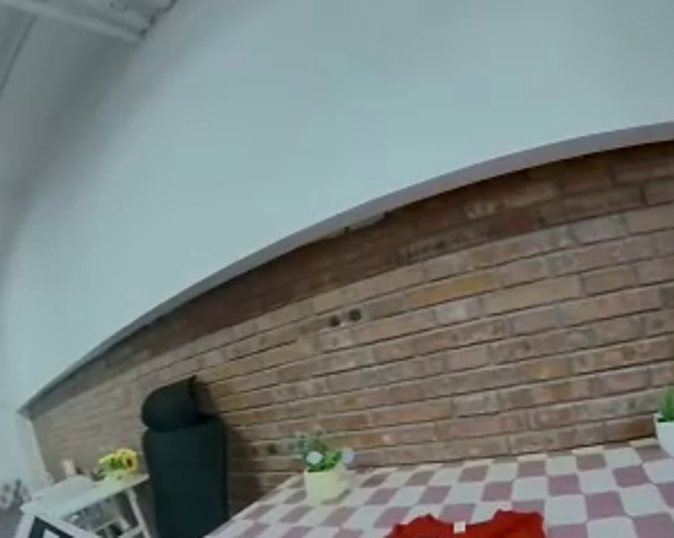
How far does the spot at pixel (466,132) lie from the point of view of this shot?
Estimated at 69.1cm.
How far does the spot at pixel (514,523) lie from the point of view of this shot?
Estimated at 37.9cm.
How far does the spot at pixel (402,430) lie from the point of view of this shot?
Estimated at 83.8cm.
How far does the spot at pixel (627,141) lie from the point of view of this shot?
Estimated at 56.1cm.
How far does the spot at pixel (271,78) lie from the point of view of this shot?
Estimated at 101.5cm.
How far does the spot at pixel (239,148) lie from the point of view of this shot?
Estimated at 105.0cm.
